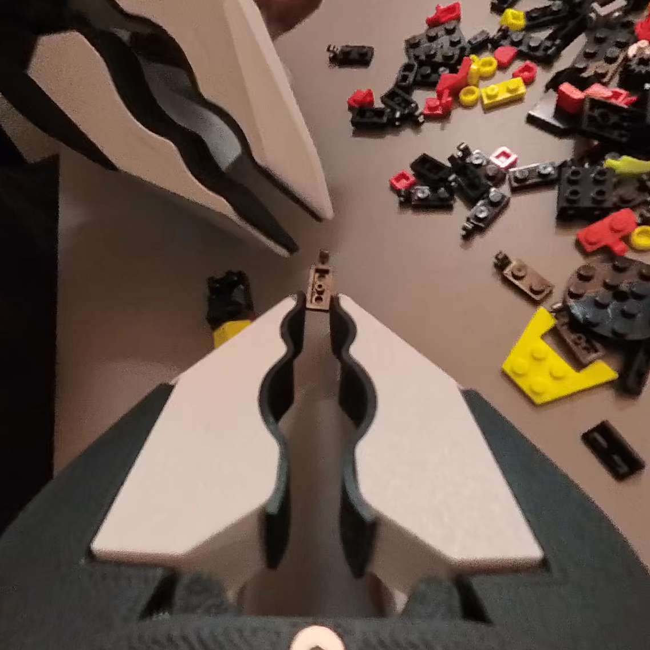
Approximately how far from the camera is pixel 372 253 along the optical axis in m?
0.186

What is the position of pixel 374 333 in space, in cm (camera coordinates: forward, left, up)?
(11.2, -1.2, -0.2)

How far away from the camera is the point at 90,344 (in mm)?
207

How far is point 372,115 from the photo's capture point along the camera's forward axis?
204 millimetres

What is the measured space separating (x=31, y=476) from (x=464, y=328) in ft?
0.582

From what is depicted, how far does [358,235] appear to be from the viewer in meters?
0.190

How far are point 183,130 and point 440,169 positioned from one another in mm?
97

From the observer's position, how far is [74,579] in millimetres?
59

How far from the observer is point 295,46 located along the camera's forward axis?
23.9 centimetres

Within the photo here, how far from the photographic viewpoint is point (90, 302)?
21.6 cm

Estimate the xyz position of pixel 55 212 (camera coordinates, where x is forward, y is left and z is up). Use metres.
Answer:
(0.261, 0.152, 0.063)

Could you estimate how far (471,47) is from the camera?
0.203m

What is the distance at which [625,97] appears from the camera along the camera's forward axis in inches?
6.93

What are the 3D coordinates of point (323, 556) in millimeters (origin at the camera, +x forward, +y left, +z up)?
(150, 1, -77)

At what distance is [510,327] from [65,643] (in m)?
0.148
